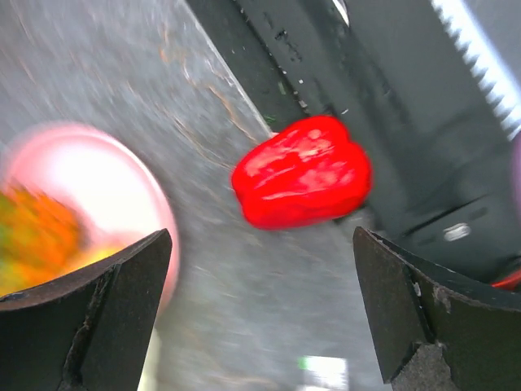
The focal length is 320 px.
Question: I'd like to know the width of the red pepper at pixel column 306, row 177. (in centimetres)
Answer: 8.7 centimetres

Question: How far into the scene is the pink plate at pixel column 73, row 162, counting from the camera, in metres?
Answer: 0.306 metres

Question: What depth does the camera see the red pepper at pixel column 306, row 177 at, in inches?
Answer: 7.9 inches

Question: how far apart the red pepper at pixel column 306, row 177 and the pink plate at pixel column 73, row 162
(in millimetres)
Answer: 237 millimetres

